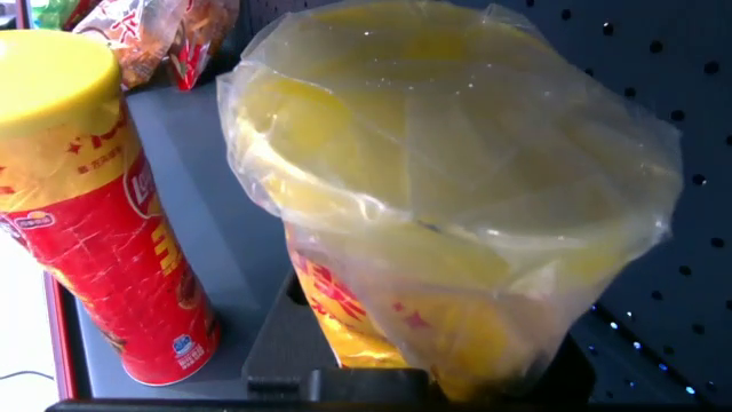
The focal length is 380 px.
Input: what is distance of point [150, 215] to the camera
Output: 17.0 centimeters
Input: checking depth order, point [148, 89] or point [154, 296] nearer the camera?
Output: point [154, 296]
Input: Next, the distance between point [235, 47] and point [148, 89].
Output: 14.6 centimeters
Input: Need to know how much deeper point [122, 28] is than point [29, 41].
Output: 33.3 centimeters
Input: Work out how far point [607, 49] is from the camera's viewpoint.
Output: 19.5 centimeters
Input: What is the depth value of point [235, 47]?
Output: 58.9 centimeters
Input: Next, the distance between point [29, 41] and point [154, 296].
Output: 12.4 centimeters
